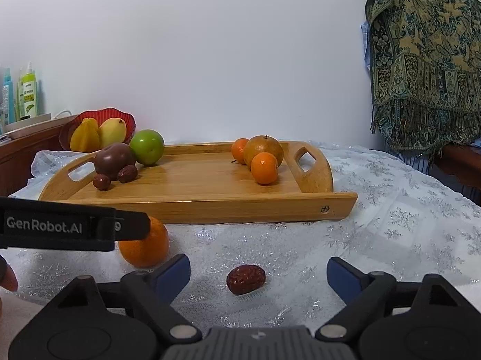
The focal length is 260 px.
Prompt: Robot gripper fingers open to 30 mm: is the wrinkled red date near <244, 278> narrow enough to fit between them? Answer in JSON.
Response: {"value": true}

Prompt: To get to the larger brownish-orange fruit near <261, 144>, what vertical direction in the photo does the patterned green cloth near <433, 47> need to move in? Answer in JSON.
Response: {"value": "down"}

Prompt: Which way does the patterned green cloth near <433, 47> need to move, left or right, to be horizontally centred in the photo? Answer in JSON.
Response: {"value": "left"}

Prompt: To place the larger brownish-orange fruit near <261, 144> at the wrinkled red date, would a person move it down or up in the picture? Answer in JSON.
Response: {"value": "down"}

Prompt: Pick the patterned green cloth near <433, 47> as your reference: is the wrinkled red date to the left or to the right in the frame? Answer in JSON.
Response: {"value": "left"}

